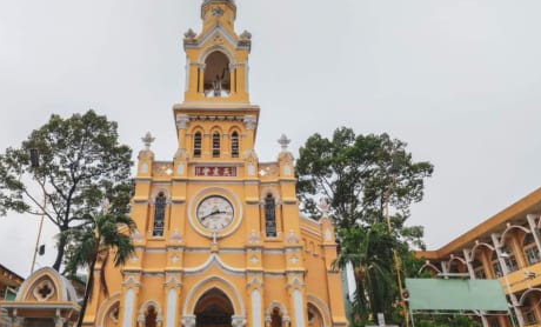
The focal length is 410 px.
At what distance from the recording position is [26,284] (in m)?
12.1

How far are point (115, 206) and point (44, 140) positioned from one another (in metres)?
4.92

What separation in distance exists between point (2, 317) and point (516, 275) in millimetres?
26745

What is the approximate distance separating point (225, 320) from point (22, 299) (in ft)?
26.8

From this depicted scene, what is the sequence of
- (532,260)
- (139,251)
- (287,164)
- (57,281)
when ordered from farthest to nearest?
(532,260), (287,164), (139,251), (57,281)

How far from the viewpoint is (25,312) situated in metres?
11.8

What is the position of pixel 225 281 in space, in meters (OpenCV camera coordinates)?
(-1.84, 4.67, 16.15)

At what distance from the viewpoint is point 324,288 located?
18.2 metres

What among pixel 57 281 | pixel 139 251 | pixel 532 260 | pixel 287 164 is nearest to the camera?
pixel 57 281

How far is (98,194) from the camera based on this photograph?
19.8m

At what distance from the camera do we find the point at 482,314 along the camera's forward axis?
25007mm

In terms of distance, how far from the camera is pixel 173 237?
16644 mm

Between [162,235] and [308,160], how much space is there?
12321 millimetres

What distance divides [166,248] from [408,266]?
1235 centimetres

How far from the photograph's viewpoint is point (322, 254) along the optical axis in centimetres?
1899

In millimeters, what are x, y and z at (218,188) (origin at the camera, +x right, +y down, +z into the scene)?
(-2450, 1162, 18686)

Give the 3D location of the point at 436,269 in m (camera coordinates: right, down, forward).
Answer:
(11.34, 7.43, 30.57)

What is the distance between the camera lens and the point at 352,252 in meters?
17.0

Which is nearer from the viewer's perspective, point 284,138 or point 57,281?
point 57,281

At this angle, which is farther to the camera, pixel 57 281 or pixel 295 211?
pixel 295 211

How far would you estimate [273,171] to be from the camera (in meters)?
19.7

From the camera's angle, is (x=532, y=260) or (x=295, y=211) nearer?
(x=295, y=211)

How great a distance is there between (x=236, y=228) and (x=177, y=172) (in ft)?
12.4
